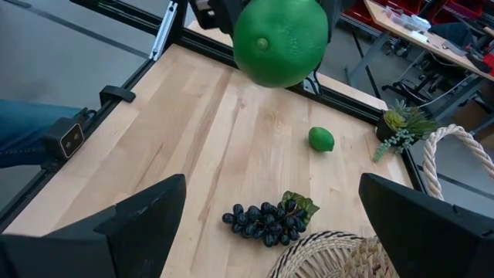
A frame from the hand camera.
For the basket @ <332, 254> to be centred across the width of the image, it must move to the left.
With the basket @ <332, 254> as reference, camera depth of the green lime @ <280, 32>: closer.
In image terms, the vertical direction the basket @ <332, 254> must move to reach the green lime is up.
